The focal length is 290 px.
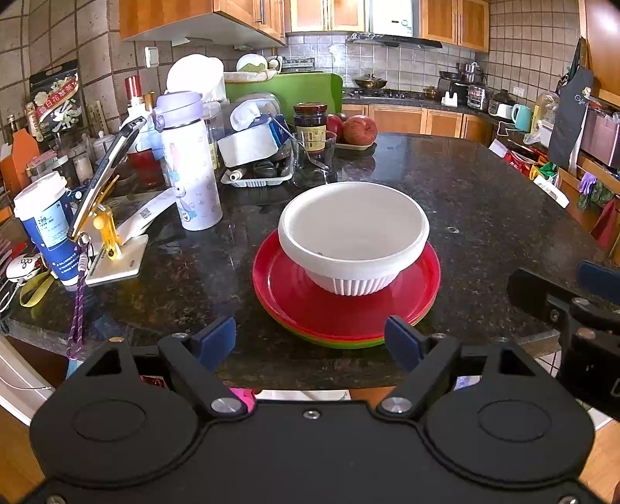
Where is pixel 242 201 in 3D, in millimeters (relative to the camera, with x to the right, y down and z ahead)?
(-116, -86, 464)

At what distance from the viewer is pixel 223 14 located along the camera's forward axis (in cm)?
63.6

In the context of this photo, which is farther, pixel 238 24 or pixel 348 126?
pixel 238 24

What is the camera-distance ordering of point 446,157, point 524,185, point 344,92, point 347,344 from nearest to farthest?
point 347,344 → point 524,185 → point 446,157 → point 344,92

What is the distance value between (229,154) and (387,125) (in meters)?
2.509

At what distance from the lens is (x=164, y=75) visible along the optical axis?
36.47 inches

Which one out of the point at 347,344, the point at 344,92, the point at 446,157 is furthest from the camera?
the point at 344,92

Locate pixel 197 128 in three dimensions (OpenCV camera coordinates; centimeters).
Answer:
(-15.0, -16.3, 32.9)

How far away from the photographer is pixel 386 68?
2.698 m

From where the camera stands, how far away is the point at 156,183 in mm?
529

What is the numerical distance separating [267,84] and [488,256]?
701mm

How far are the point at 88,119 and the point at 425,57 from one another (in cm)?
329.8

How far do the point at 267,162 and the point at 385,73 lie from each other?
10.045 ft

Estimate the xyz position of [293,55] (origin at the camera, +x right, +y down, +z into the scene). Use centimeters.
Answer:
(-21.0, -217.1, 262.8)

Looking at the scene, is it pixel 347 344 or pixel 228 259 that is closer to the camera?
pixel 347 344

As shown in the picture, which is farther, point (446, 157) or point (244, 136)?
point (446, 157)

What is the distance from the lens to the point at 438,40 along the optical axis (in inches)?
85.53

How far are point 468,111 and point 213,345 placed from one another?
3109mm

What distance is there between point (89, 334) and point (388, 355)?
0.318 meters

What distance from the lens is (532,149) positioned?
1.619 metres

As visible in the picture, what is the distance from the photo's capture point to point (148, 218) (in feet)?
1.281

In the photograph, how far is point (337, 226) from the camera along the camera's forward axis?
0.293 m

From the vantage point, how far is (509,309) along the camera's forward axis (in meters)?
0.259
